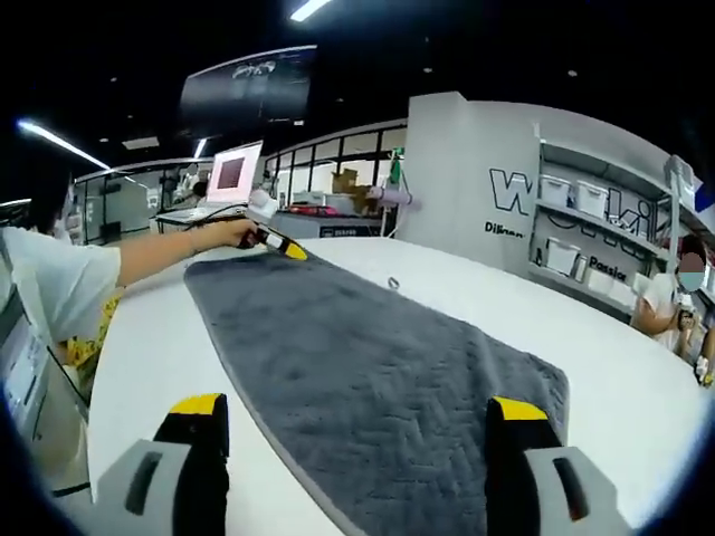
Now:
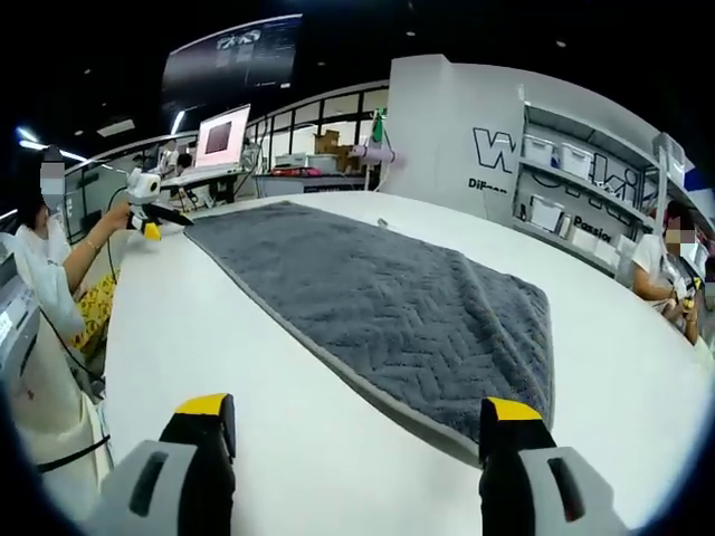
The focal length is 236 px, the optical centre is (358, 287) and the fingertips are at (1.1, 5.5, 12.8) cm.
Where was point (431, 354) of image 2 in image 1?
[426, 483]
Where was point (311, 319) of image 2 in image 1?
[293, 431]
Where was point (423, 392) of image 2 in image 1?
[408, 532]
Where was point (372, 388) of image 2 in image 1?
[350, 526]
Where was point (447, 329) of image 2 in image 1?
[450, 447]
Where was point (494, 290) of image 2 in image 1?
[511, 379]
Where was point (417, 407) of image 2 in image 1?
out of view
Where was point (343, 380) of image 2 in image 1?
[323, 511]
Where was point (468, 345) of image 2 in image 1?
[472, 467]
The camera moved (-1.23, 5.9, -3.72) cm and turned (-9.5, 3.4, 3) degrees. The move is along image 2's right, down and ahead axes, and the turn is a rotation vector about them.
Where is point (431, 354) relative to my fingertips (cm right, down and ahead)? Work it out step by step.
In image 1: (426, 483)
Lens distortion: too large to triangulate
Estimated depth ≈ 17.8 cm
Right of the camera ≈ 5.9 cm
Down from the camera ≈ 5.4 cm
From the fingertips = (right, down, depth) − fingertips = (5.9, 5.4, 17.8) − (1.1, 5.5, 12.8) = (4.8, -0.1, 5.0) cm
Between the fingers? no
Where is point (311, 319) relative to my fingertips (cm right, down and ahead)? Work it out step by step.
In image 1: (293, 431)
Lens distortion: too large to triangulate
Estimated depth ≈ 20.7 cm
Right of the camera = (x − centre x) × depth ÷ focal length = (311 − 358) × 20.7 ÷ 236 = -4.1 cm
Down from the camera = (y − centre y) × depth ÷ focal length = (319 − 287) × 20.7 ÷ 236 = 2.8 cm
From the fingertips = (right, down, depth) − fingertips = (-4.1, 2.8, 20.7) − (1.1, 5.5, 12.8) = (-5.2, -2.7, 7.9) cm
Between the fingers? no
